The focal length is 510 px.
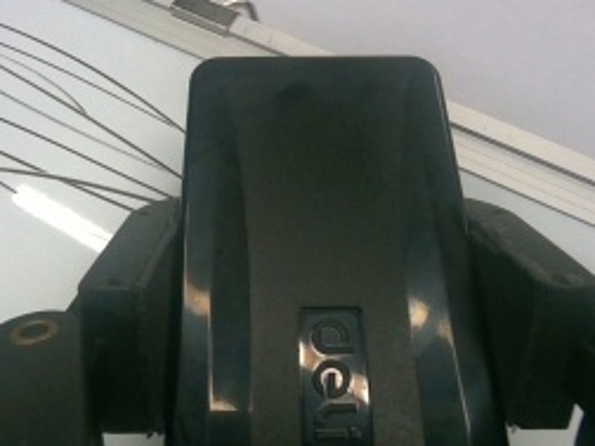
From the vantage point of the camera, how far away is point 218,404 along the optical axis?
7.2 cm

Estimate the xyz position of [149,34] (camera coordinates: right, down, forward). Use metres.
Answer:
(-0.041, -0.052, 0.142)

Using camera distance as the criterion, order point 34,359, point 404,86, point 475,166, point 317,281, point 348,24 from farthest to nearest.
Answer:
point 348,24, point 475,166, point 404,86, point 317,281, point 34,359

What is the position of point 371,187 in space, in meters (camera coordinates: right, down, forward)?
(0.013, -0.006, 0.091)

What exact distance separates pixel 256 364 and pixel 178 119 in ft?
0.25

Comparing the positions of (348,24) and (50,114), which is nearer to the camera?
(50,114)

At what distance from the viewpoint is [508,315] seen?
3.08 inches

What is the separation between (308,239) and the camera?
0.09 meters

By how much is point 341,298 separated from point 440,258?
0.062 feet

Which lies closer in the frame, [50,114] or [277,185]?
[277,185]

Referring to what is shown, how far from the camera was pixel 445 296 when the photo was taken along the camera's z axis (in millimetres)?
83

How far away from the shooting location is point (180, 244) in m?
0.09

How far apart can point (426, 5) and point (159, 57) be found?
0.09 metres

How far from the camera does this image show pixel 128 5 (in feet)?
0.48

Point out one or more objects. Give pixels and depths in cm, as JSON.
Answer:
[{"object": "black eraser", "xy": [319, 291], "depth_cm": 8.1}]

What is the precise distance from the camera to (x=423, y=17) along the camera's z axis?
0.534 feet

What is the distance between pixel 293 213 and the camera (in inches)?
3.48

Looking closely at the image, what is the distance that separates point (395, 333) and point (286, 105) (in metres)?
0.05
